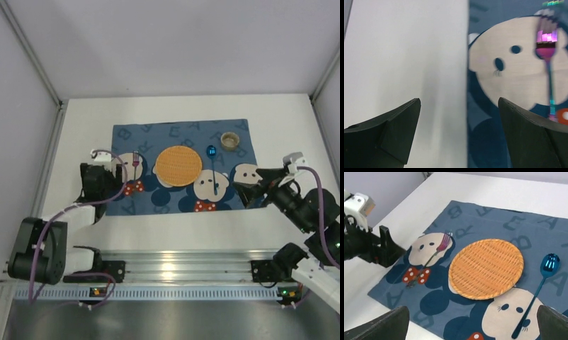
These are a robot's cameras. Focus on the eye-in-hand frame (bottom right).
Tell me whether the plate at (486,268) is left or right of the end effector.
Right.
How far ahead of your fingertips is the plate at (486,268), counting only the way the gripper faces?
11.0in.
